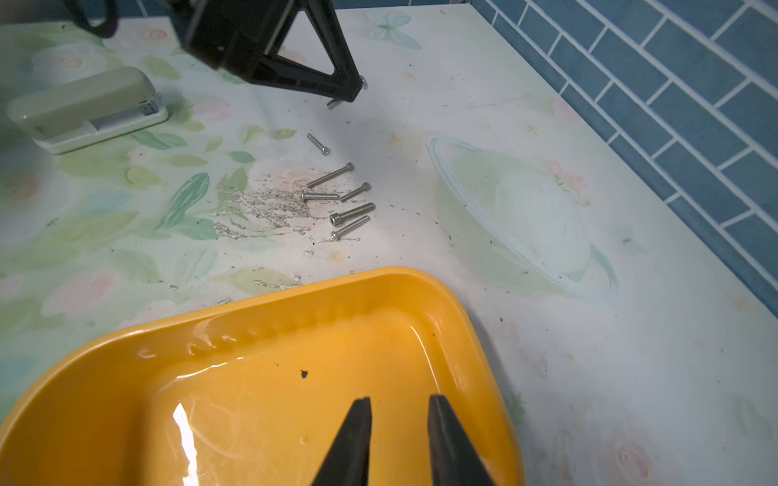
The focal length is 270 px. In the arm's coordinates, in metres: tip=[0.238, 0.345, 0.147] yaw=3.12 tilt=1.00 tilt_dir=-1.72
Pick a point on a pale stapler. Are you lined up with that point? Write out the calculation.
Pale stapler: at (88, 109)
Going straight down, the gripper lands at: (360, 415)
Error right in the picture ≈ -0.268 m
Error up in the picture ≈ 0.225 m
Picture right, in the arm's axes = (cos(yaw), sin(yaw)) = (cos(3.12), sin(3.12)) = (-1.000, 0.022)
Picture up, in the arm's axes = (-sin(yaw), cos(yaw)) = (-0.022, -1.000)
Move = error right · picture right + error up · picture up = -0.268 · (-1.000, 0.022) + 0.225 · (-0.022, -1.000) = (0.263, -0.231) m
Goal = tip + move = (0.238, 0.345) + (0.263, -0.231) = (0.501, 0.114) m
Distance to move = √(0.263² + (-0.231)²) = 0.350 m
Lined up (within 0.02 m)? 0.350 ≥ 0.02, so no
